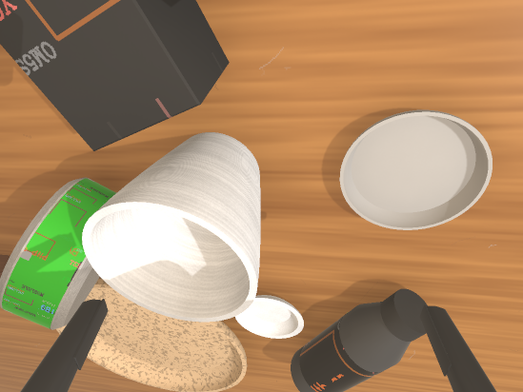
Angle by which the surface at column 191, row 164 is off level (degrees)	79
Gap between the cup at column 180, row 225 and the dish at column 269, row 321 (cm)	7.7
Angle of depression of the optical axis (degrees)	49
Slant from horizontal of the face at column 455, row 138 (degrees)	0
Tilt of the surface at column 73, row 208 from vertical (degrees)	4
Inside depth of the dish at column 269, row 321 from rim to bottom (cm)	0.8
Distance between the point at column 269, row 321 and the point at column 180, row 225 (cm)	13.4
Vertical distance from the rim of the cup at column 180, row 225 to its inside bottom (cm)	6.9
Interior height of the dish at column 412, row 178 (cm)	0.8
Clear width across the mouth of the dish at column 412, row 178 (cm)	6.5
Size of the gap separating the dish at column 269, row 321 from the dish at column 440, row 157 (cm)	10.0
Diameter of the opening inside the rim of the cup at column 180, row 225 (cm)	7.0
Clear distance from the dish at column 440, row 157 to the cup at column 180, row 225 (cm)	4.1
